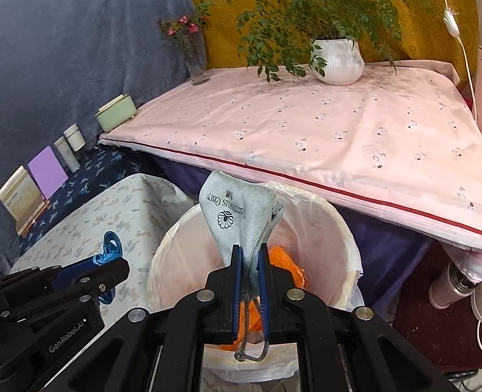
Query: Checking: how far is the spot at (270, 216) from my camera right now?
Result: 13.1 centimetres
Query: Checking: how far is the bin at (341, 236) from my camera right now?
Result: 22.6 centimetres
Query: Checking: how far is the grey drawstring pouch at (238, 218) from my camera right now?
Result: 13.9 centimetres
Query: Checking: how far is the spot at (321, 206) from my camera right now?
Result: 26.4 centimetres
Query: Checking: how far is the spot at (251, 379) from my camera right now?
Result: 18.5 centimetres
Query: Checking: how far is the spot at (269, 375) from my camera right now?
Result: 18.2 centimetres
